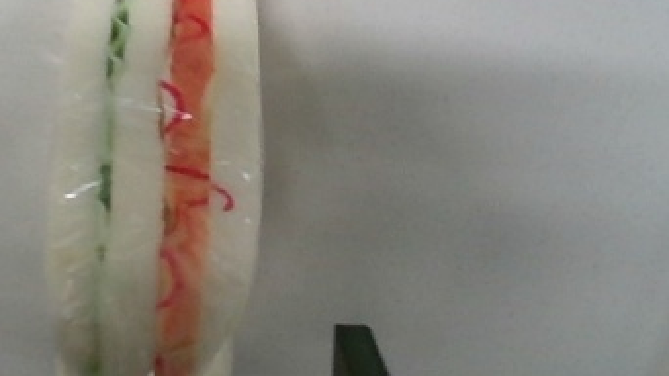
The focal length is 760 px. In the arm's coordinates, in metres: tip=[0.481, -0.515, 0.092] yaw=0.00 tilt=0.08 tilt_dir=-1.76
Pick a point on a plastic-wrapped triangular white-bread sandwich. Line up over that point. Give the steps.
Plastic-wrapped triangular white-bread sandwich: pixel (155, 216)
Spot straight below the gripper: (169, 339)
Gap right in the image ~ -0.003 m
Gap up in the image ~ 0.026 m
Image right, in the arm's axes = (cos(yaw), sin(yaw)) = (cos(0.00), sin(0.00)) = (1.000, 0.000)
Image up, in the arm's axes = (-sin(yaw), cos(yaw)) = (0.000, 1.000)
Move = gap right * image right + gap up * image up = -0.003 * (1.000, 0.000) + 0.026 * (0.000, 1.000) = (-0.003, 0.026) m
Target = tip + move = (0.481, -0.515) + (-0.003, 0.026) = (0.478, -0.489) m
Length of the move = sqrt((-0.003)**2 + 0.026**2) = 0.026 m
Already lined up (within 0.02 m)? 0.026 >= 0.02, so no
